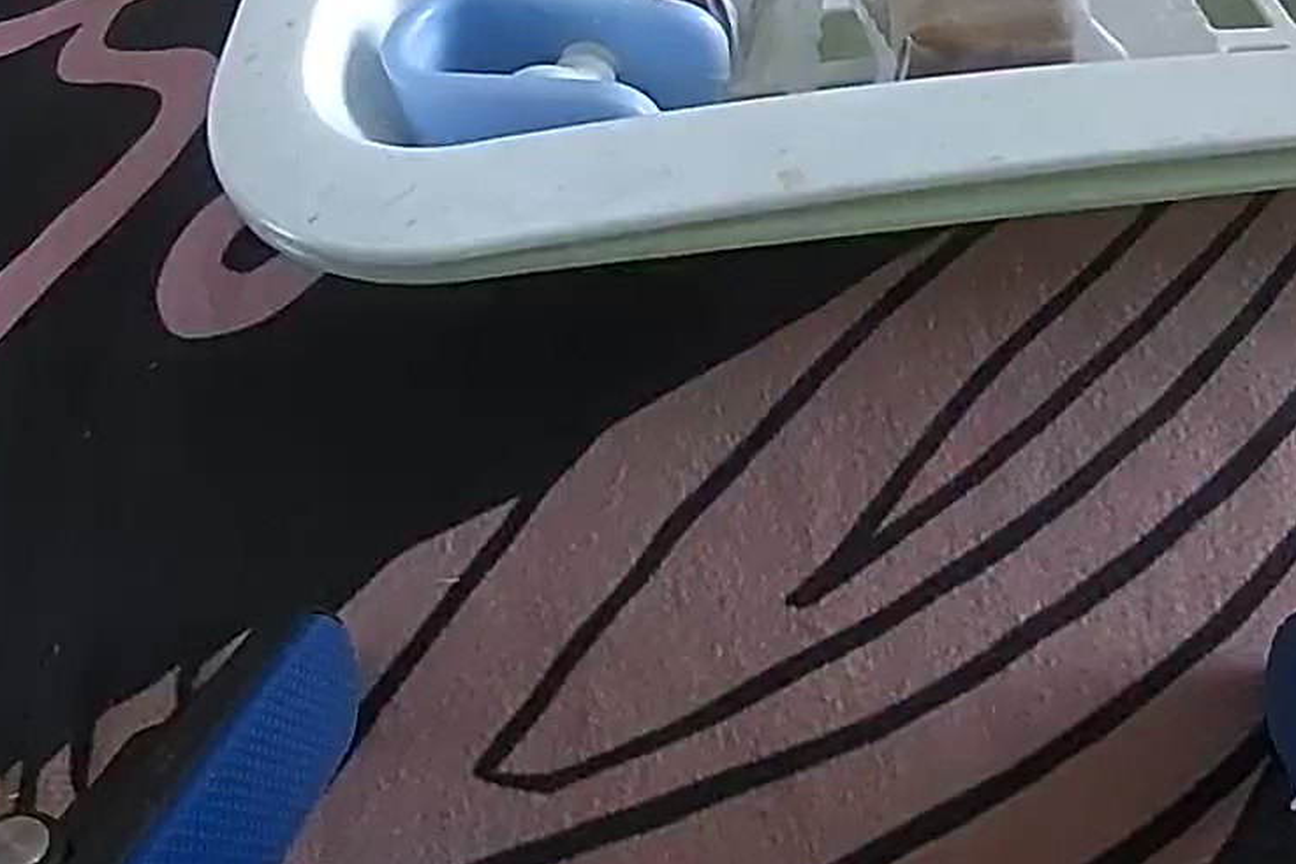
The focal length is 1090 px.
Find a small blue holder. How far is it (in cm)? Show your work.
Position in the image: (469, 55)
Edges: (388, 73), (719, 24)
Size in pixels = √((719 − 388)² + (73 − 24)²) = 335 px
Physical size ≈ 4.1 cm
Depth = focal length × physical size / size in pixels = 1090 × 4.1 / 335 = 13.3 cm
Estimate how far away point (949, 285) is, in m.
0.142
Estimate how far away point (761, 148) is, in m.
0.105
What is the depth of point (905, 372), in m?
0.134
